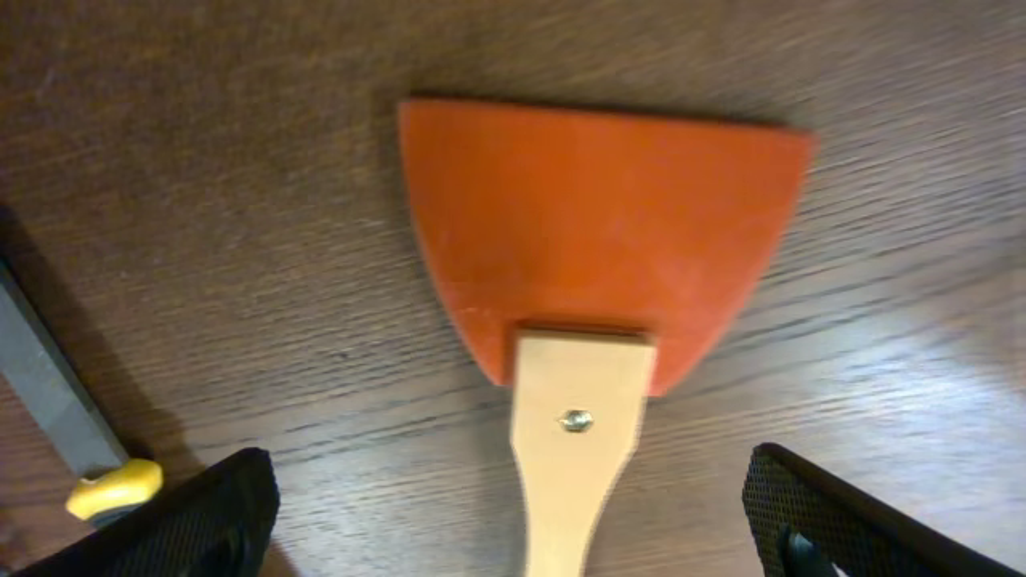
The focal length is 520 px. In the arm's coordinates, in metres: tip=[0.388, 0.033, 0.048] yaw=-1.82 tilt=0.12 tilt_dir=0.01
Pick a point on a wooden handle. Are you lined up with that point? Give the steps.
Wooden handle: pixel (582, 369)
Going straight down, the gripper lands at: (518, 365)
Gap right in the picture ≈ 0.017 m
Gap up in the picture ≈ -0.001 m
Picture right, in the arm's axes = (cos(yaw), sin(yaw)) = (cos(-1.82), sin(-1.82)) = (-0.247, -0.969)
Picture up, in the arm's axes = (-sin(yaw), cos(yaw)) = (0.969, -0.247)
Move = gap right × picture right + gap up × picture up = 0.017 × (-0.247, -0.969) + (-0.001) × (0.969, -0.247) = (-0.005, -0.016) m
New position = tip + move = (0.388, 0.033) + (-0.005, -0.016) = (0.383, 0.017) m
Length of the move = √((-0.005)² + (-0.016)²) = 0.017 m
Lined up (within 0.02 m)? 0.017 < 0.02, so yes
